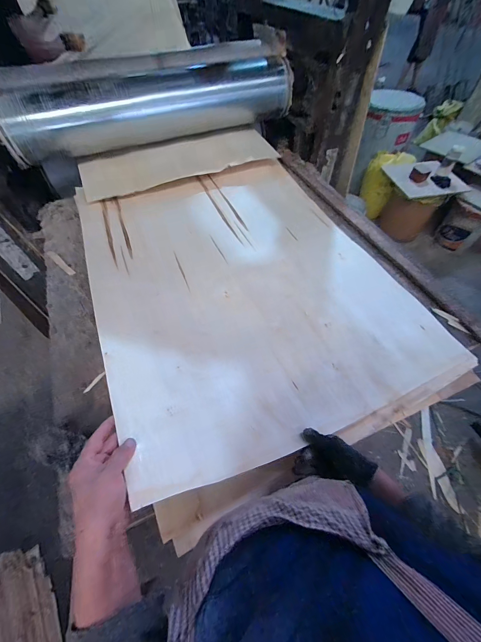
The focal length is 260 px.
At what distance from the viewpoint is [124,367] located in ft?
1.55

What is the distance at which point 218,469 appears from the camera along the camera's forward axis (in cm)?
38.3

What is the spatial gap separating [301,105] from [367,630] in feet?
5.24

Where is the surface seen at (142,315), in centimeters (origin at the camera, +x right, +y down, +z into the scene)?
(-23.9, -1.1, 63.1)

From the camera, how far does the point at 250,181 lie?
1.06m

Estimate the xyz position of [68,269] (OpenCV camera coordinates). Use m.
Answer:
(-0.571, -0.168, 0.868)

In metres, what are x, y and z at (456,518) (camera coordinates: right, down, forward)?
(0.922, 0.845, 1.037)

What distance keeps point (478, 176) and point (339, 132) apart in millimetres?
1172

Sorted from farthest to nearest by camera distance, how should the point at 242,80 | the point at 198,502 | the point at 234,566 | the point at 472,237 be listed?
the point at 472,237 > the point at 242,80 > the point at 198,502 > the point at 234,566

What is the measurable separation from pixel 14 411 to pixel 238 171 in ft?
5.58

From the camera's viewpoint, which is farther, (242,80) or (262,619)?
(242,80)

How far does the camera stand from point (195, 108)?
1.09m

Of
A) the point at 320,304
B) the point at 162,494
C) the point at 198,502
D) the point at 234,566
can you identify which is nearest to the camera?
the point at 234,566

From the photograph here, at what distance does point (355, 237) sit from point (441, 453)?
1.12m

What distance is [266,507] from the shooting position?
315 millimetres

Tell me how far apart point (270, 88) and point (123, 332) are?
119.0cm

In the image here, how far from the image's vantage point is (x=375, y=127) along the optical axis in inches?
75.57

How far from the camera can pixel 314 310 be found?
72.1cm

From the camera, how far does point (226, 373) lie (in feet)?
1.84

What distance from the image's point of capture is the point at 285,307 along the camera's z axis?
2.354 feet

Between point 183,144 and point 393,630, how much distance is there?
4.743 feet

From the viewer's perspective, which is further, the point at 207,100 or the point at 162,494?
the point at 207,100
